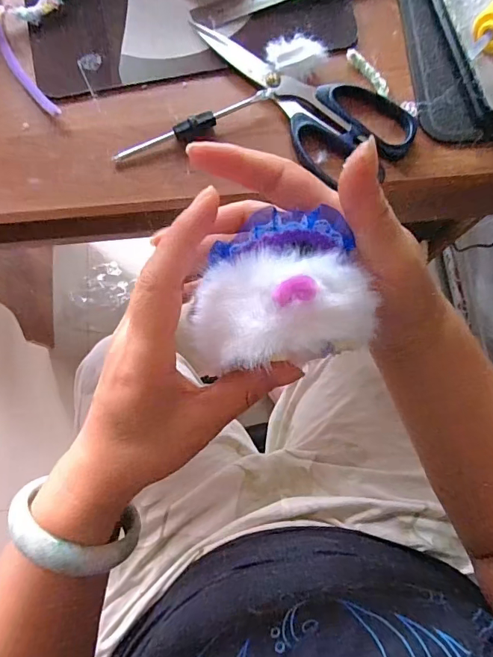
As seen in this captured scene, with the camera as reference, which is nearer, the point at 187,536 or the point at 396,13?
the point at 396,13

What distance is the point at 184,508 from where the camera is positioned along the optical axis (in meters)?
0.44

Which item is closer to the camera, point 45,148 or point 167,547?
point 45,148

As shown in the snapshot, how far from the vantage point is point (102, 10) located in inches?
13.12

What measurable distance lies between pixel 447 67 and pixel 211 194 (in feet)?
0.86

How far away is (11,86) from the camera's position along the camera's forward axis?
0.32 meters

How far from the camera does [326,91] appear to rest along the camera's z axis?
1.030ft

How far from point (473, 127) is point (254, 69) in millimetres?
166

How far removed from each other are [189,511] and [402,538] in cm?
20.9

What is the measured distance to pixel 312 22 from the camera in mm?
338

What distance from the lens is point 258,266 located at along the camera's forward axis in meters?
0.19

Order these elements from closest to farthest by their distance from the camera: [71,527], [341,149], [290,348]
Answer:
1. [290,348]
2. [71,527]
3. [341,149]

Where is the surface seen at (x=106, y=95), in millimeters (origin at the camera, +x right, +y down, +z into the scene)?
(-103, -171, 319)

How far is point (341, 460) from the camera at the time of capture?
0.45 metres

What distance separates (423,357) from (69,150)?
0.928ft

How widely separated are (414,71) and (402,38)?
30 millimetres

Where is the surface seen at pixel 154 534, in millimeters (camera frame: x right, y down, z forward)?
(-91, 202, 425)

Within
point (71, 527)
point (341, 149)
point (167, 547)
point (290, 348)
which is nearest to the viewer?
point (290, 348)

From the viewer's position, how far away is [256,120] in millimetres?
325

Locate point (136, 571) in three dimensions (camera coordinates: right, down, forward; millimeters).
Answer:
(-105, 232, 413)

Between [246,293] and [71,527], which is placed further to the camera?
[71,527]

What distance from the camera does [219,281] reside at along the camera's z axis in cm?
19.4

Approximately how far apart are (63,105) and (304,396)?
38.0 centimetres
